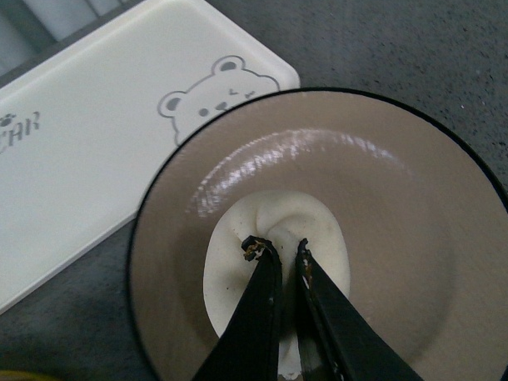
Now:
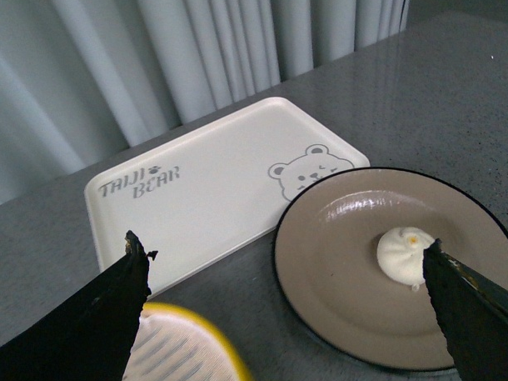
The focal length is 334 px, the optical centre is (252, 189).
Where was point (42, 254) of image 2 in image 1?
out of view
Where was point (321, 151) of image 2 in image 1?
[233, 66]
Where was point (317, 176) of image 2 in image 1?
[226, 107]
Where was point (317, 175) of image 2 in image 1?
[226, 105]
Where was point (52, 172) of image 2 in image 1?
out of view
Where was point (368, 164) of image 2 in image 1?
[297, 82]
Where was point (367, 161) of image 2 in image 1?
[296, 76]
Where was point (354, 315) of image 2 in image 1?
hidden
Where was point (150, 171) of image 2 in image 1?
[1, 122]
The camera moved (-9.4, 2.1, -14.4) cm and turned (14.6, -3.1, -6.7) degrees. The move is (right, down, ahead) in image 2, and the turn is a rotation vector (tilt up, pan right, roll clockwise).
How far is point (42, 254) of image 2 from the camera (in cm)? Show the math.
Same point in image 1: out of view, so can't triangulate
Estimated depth: about 45.9 cm
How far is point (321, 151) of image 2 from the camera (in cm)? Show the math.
Same point in image 1: (233, 66)
Lens distortion: small
Corrected for the turn = (233, 66) rotated by (-14.6, 3.1, 6.7) degrees = (261, 156)
Parallax in x = 261 - 321 = -60 px
Pixels from centre = 261 - 252 = 9 px
Depth = (focal length * move right - pixels from centre * move ahead) / parallax = (334 * (-9.4) - 9 * (-14.4)) / (-60) = (-3139.6 - (-129.6)) / (-60) = -3010 / (-60) = 50.2 cm
